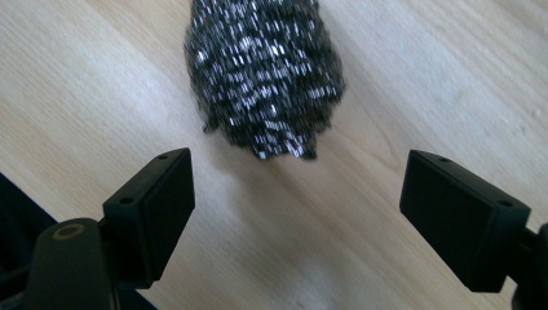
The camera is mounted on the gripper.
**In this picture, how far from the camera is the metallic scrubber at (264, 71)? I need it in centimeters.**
Around 9.4 centimeters.

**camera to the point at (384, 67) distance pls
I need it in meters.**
Around 0.120 meters.

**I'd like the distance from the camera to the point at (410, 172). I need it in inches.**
Around 3.6 inches.

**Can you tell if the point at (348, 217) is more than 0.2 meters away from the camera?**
No.

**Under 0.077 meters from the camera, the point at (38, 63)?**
No.

